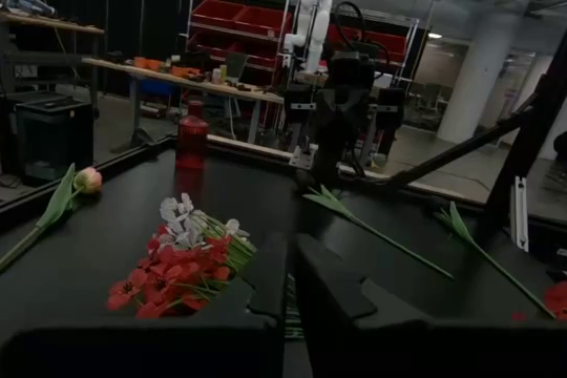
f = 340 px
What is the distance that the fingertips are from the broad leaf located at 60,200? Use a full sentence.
The gap from the gripper tips to the broad leaf located at 60,200 is around 0.408 m.
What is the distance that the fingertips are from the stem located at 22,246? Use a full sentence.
The gap from the gripper tips to the stem located at 22,246 is around 0.371 m.
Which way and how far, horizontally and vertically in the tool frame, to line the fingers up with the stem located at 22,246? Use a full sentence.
In the tool frame, pointing the fingers straight at the stem located at 22,246 calls for a shift of 0.269 m to the left and 0.123 m down.
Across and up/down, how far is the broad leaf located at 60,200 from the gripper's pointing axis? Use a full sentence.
In the end effector's frame, pointing the fingers straight at the broad leaf located at 60,200 calls for a shift of 0.263 m to the left and 0.098 m down.
